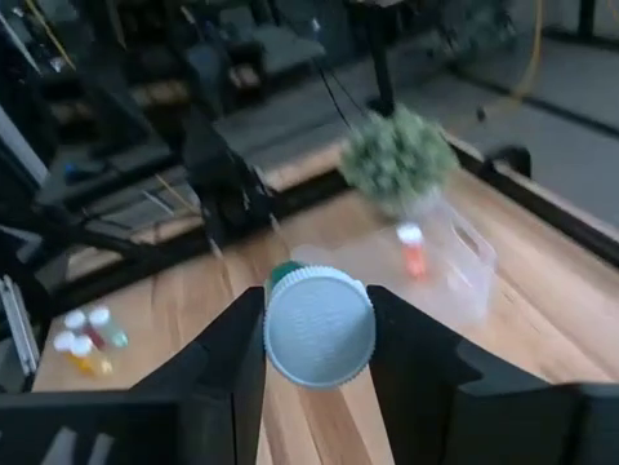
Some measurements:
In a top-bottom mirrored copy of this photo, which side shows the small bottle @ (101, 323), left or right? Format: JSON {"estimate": "left"}
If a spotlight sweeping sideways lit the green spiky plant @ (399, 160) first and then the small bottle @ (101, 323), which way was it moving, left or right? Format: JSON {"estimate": "left"}
